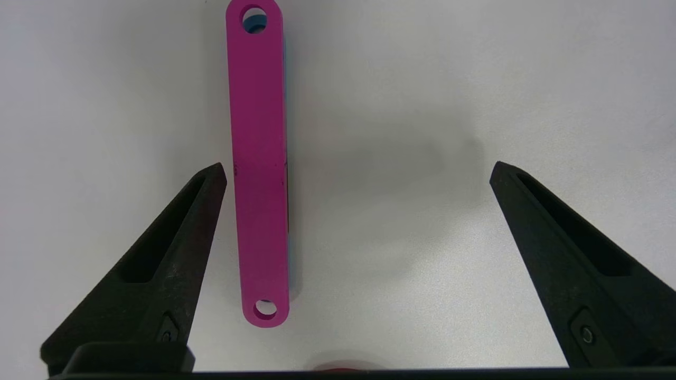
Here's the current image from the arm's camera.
Pixel 253,163 is at a depth of 13 cm.
The photo places pixel 654,244 at a depth of 15 cm.
Looking at pixel 354,247 and the short pink bar seen at 259,163, the camera sits closer to the short pink bar seen at 259,163.
